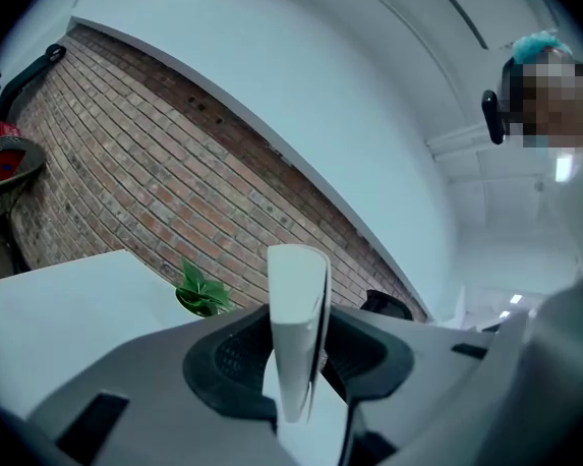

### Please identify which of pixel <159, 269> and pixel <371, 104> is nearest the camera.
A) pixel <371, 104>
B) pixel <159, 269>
B)

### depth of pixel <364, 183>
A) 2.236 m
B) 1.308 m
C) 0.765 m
C)

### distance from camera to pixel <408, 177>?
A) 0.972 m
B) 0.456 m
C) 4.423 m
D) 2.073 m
A)

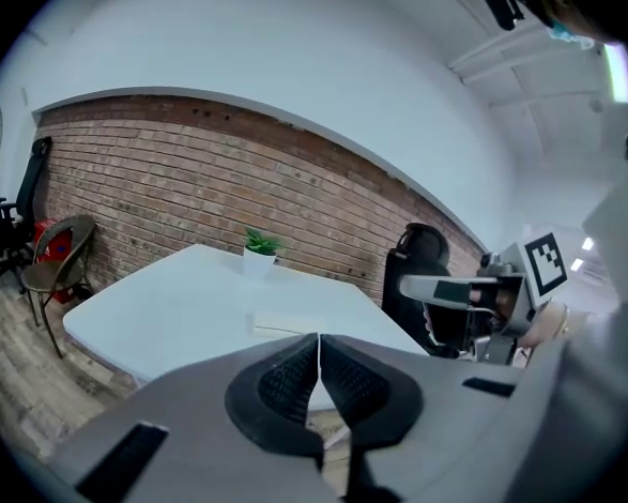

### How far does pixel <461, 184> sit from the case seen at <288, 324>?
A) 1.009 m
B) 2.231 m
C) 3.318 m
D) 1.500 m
D)

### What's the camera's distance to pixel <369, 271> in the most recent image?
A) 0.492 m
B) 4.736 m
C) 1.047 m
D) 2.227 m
C)

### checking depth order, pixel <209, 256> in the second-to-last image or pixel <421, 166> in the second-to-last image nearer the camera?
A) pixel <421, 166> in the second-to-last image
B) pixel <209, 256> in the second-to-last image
B)

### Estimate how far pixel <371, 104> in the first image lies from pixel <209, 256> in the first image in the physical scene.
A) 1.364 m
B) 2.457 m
A)

